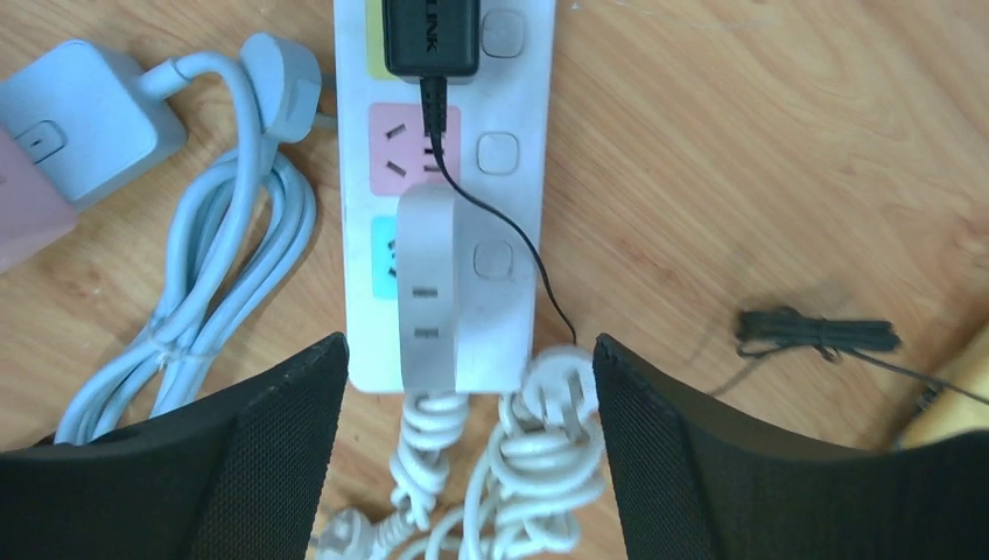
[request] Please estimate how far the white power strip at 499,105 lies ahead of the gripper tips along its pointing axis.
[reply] approx. 9 centimeters
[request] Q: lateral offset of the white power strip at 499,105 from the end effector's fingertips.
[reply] right: 1 centimeter
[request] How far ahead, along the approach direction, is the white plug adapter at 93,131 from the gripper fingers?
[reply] approx. 8 centimeters
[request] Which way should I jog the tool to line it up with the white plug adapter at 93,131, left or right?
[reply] left
